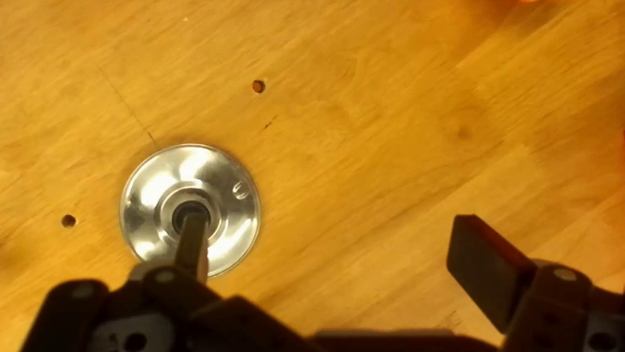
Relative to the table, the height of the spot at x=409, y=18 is 0.0in.
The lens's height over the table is 12.4in.
